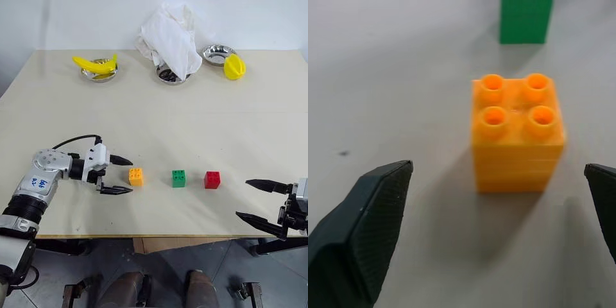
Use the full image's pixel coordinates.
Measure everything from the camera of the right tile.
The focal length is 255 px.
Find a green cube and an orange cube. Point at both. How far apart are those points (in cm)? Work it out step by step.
Green cube: at (527, 22), depth: about 16.3 cm
Orange cube: at (516, 133), depth: about 8.8 cm
Gap in the image plane: about 8.1 cm
Depth gap = 16.3 - 8.8 = 7.5 cm
Distance = sqrt(gap in the image plane^2 + depth gap^2) = sqrt(8.1^2 + 7.5^2) = 11.0 cm
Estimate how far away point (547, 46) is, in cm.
16.9
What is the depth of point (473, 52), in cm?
17.3
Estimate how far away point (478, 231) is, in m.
0.104
